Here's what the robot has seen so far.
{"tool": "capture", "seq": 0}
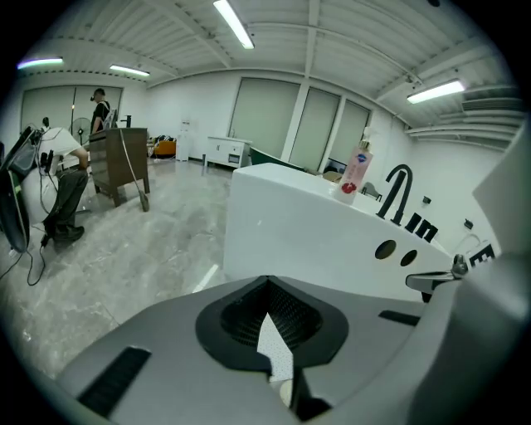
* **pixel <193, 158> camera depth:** 3.49 metres
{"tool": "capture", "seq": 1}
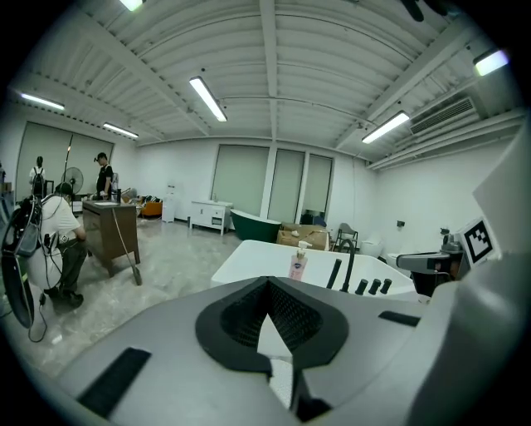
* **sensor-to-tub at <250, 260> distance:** 0.83 metres
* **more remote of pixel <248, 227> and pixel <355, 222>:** pixel <355, 222>
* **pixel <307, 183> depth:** 3.44 metres
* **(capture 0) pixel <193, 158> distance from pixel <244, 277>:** 4.17 metres
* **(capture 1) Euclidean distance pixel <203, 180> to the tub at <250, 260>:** 3.54 metres
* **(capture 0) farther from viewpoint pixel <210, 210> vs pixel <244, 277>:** pixel <210, 210>
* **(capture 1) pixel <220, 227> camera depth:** 3.10 metres
